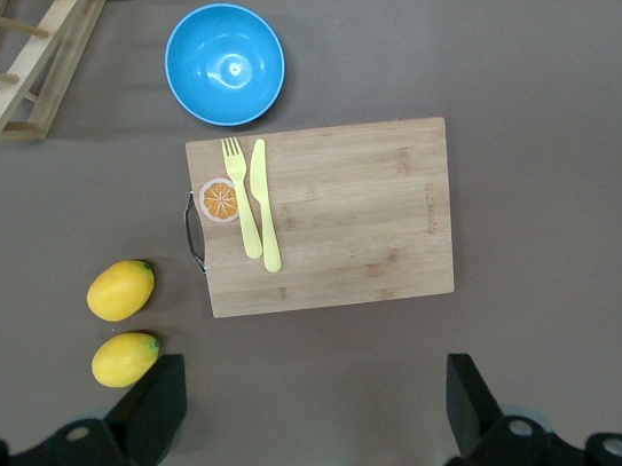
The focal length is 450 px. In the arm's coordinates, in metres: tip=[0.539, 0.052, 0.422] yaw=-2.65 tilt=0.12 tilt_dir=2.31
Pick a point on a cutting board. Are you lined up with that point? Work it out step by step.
Cutting board: pixel (360, 203)
Where the gripper would land: (326, 178)
Error right in the picture ≈ 0.042 m
Error up in the picture ≈ -0.033 m
Picture right, in the arm's axes = (cos(yaw), sin(yaw)) = (cos(-2.65), sin(-2.65)) = (-0.882, -0.472)
Picture up, in the arm's axes = (-sin(yaw), cos(yaw)) = (0.472, -0.882)
Move = error right × picture right + error up × picture up = 0.042 × (-0.882, -0.472) + (-0.033) × (0.472, -0.882) = (-0.053, 0.009) m
Target = tip + move = (0.539, 0.052) + (-0.053, 0.009) = (0.486, 0.061) m
Distance to move = √((-0.053)² + 0.009²) = 0.054 m
Lined up (within 0.02 m)? 0.054 ≥ 0.02, so no
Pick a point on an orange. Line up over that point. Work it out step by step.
Orange: pixel (218, 197)
Where the gripper would land: (326, 178)
Error right in the picture ≈ -0.137 m
Error up in the picture ≈ -0.019 m
Picture right, in the arm's axes = (cos(yaw), sin(yaw)) = (cos(-2.65), sin(-2.65)) = (-0.882, -0.472)
Picture up, in the arm's axes = (-sin(yaw), cos(yaw)) = (0.472, -0.882)
Move = error right × picture right + error up × picture up = -0.137 × (-0.882, -0.472) + (-0.019) × (0.472, -0.882) = (0.112, 0.081) m
Target = tip + move = (0.539, 0.052) + (0.112, 0.081) = (0.651, 0.133) m
Distance to move = √(0.112² + 0.081²) = 0.138 m
Lined up to begin with (within 0.02 m)? 0.138 ≥ 0.02, so no
